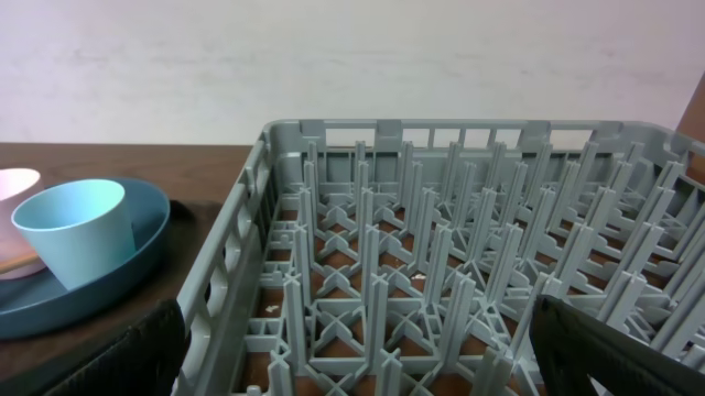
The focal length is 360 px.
Query: Would it be wrong to say the gripper is to the right of the light blue cup in the wrist camera image?
Options: no | yes
Result: no
Query: If this photo were printed mirror-reversed across a two-page spread, which page would the light blue cup be on, left or right?
Options: right | left
Result: right
